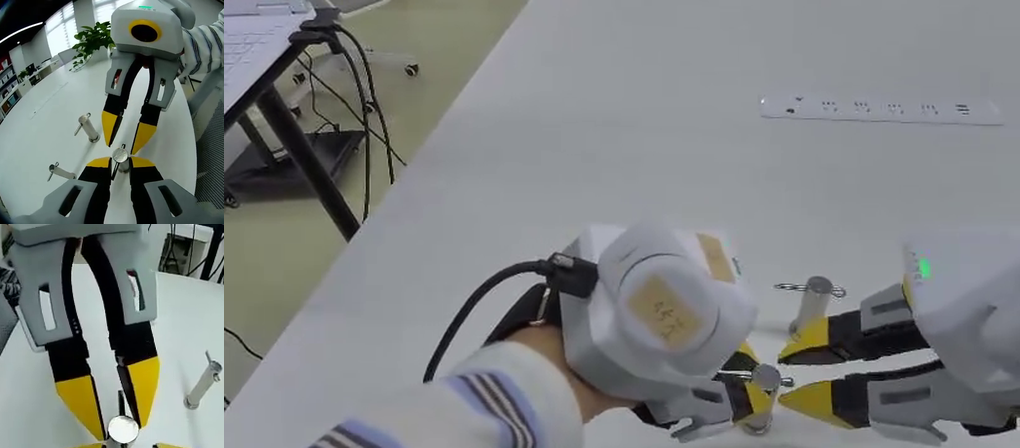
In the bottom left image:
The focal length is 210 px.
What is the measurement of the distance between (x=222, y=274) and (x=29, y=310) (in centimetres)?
191.7

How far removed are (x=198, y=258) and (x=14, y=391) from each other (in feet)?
6.869

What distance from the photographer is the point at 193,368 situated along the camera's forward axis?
9.88 inches

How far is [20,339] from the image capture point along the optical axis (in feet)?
0.863

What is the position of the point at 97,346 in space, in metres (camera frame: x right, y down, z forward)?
(-0.018, 0.013, 0.266)

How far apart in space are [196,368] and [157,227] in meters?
1.701

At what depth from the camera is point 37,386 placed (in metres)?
0.209

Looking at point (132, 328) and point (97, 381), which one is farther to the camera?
point (97, 381)

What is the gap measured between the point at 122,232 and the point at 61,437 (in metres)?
0.171

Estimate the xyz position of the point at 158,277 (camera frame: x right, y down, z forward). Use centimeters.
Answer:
(10.7, -14.0, 46.5)

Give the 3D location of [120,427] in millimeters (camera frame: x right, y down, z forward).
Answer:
(5, 56, 118)

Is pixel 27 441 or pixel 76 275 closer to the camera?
pixel 27 441

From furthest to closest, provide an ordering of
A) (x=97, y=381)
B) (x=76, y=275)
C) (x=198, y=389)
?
(x=76, y=275) > (x=97, y=381) > (x=198, y=389)

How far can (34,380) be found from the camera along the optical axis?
214 mm

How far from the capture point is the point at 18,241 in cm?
9.7

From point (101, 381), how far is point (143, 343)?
0.116 meters

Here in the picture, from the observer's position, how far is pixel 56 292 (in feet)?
0.356

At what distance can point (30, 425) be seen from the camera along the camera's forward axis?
0.563 ft

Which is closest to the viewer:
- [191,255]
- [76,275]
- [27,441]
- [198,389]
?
[27,441]

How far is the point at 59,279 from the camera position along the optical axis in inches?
4.28

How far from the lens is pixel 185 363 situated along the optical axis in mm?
256

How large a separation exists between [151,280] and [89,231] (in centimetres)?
4.8

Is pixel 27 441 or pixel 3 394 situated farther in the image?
pixel 3 394
